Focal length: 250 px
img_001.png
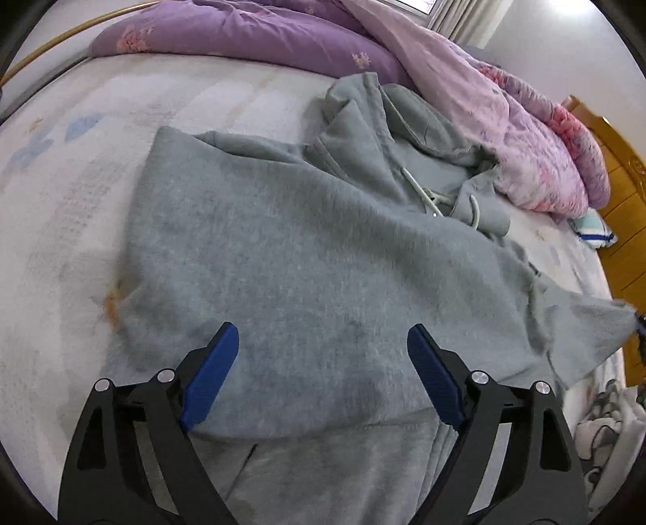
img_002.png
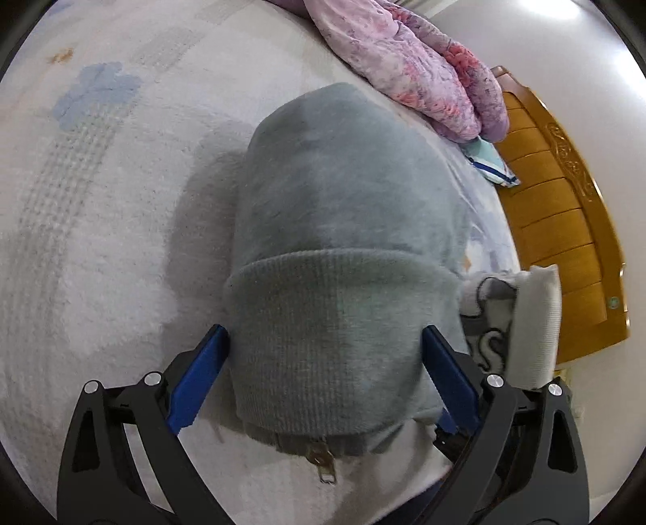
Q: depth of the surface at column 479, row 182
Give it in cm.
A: It's 79.0 cm away.
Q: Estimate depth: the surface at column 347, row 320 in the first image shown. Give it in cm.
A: 13.9 cm, roughly.
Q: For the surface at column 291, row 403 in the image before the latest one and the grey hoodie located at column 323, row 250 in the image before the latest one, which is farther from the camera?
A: the grey hoodie located at column 323, row 250 in the image before the latest one
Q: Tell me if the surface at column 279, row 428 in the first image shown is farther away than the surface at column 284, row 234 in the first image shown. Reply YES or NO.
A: NO.
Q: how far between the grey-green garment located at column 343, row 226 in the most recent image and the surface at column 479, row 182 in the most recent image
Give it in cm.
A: About 95.7 cm.
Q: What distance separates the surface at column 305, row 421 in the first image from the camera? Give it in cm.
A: Close to 10.4 cm.
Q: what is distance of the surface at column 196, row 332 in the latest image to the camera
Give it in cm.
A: Depth: 12.7 cm.
